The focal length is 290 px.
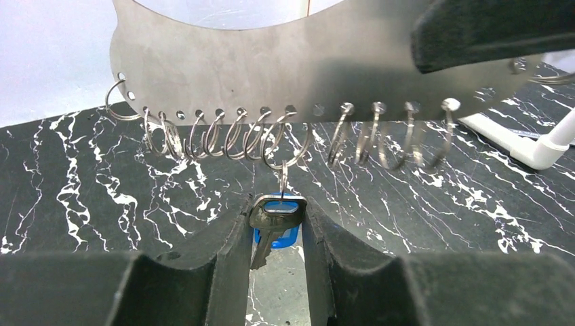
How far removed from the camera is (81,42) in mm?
465

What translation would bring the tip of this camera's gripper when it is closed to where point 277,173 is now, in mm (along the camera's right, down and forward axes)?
(-4, -7, 262)

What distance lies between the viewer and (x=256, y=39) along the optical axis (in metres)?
0.096

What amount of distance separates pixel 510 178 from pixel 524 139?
0.070 metres

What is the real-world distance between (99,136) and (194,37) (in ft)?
1.427

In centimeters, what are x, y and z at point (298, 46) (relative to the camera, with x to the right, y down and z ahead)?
(0.5, -3.8, 9.3)

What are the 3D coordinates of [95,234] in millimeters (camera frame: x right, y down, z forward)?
(-217, 80, 339)

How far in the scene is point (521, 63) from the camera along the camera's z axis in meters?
0.076

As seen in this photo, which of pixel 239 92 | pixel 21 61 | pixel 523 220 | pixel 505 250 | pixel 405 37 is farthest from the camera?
pixel 21 61

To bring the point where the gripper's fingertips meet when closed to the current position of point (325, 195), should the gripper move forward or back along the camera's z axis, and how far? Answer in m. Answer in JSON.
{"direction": "forward", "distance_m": 0.240}

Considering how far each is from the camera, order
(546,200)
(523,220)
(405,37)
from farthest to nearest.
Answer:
(546,200)
(523,220)
(405,37)

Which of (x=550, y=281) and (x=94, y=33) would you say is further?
(x=94, y=33)

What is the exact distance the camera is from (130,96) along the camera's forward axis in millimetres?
130

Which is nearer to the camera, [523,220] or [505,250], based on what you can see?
[505,250]

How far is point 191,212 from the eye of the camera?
1.194 feet

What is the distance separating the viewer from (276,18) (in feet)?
1.945

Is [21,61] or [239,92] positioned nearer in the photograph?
[239,92]

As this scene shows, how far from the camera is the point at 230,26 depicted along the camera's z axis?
1.839 ft

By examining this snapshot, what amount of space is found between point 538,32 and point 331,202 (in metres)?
0.326

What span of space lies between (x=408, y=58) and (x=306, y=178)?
328 mm

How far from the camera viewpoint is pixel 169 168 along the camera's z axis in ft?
1.360

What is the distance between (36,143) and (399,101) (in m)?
0.542

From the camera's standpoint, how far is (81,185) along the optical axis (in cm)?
38.9

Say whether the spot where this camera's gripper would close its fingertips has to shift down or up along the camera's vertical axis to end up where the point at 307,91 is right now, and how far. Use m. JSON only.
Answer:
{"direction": "up", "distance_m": 0.043}

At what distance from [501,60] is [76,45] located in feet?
1.883

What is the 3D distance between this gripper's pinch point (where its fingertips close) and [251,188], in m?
0.247

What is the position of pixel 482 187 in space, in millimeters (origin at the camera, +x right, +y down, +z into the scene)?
(281, 30, 407)
